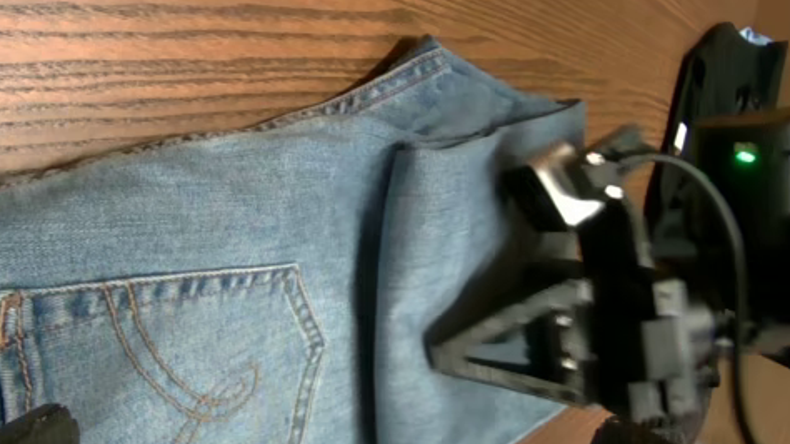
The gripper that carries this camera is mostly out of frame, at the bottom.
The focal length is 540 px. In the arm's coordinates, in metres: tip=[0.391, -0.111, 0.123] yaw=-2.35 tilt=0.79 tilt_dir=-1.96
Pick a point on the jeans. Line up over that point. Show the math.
Jeans: at (199, 286)
Going straight down, the gripper lands at: (113, 307)
Gap right in the picture ≈ 0.033 m
Gap up in the picture ≈ 0.000 m
Picture right, in the arm's axes = (cos(yaw), sin(yaw)) = (cos(-2.35), sin(-2.35)) = (-0.703, -0.711)
Picture up, in the arm's axes = (-sin(yaw), cos(yaw)) = (0.711, -0.703)
Move = gap right * picture right + gap up * picture up = 0.033 * (-0.703, -0.711) + 0.000 * (0.711, -0.703) = (-0.023, -0.023) m
Target = tip + move = (0.391, -0.111) + (-0.023, -0.023) = (0.368, -0.134) m
Distance to move = sqrt((-0.023)^2 + (-0.023)^2) = 0.033 m
Already lined up (within 0.02 m)? 0.033 >= 0.02, so no
